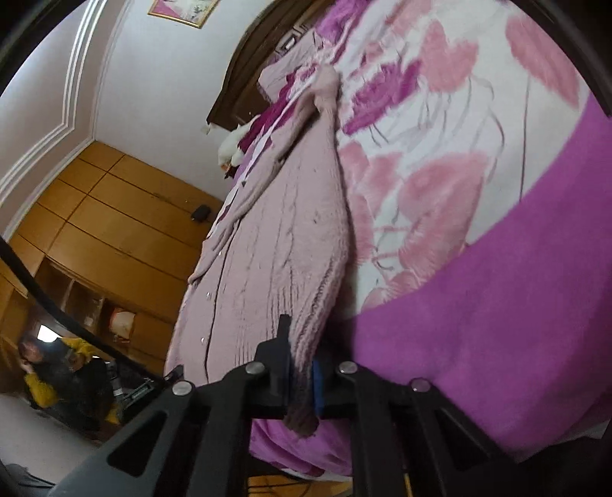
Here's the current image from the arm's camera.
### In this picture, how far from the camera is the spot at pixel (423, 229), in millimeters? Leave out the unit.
75

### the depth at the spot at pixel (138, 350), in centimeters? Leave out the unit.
165.2

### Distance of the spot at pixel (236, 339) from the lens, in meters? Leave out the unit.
0.176

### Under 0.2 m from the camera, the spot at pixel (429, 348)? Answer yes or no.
Yes

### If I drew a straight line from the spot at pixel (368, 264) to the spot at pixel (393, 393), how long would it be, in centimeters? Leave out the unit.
5.3

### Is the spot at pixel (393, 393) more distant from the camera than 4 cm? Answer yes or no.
Yes

